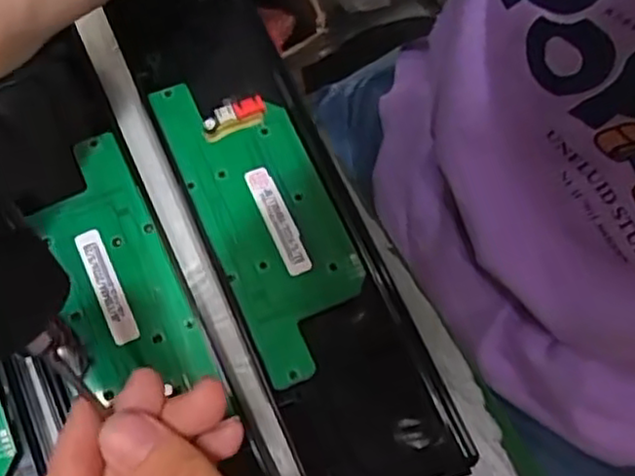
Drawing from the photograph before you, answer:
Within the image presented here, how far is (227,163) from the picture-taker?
0.288 m

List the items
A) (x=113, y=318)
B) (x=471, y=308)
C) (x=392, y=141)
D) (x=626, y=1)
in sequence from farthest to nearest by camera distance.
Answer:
(x=392, y=141) → (x=471, y=308) → (x=113, y=318) → (x=626, y=1)

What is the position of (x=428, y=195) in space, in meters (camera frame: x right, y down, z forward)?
(0.066, -0.026, 0.419)

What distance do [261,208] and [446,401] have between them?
0.108 meters

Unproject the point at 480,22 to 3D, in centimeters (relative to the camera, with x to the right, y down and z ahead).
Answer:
(6.8, -9.0, 29.3)

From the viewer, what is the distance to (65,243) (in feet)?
0.892

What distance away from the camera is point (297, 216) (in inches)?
11.26

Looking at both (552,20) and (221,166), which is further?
(221,166)

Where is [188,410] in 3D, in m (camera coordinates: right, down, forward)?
(-0.038, 0.051, 0.199)

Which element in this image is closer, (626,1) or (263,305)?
(626,1)

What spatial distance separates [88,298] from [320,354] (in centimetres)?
9.6

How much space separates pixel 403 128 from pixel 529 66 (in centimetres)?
17.1

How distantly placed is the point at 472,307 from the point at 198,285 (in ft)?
0.615

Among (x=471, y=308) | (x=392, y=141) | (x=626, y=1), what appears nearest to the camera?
(x=626, y=1)

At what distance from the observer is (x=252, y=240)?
279mm

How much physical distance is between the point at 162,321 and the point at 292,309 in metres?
0.052

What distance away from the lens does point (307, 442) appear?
10.49 inches

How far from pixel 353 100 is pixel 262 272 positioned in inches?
11.44

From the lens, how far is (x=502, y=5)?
0.278m

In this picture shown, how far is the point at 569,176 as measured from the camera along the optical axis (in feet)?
0.960

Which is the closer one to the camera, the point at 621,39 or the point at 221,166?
the point at 621,39

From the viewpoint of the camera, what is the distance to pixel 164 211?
290mm

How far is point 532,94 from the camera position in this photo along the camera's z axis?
0.936ft
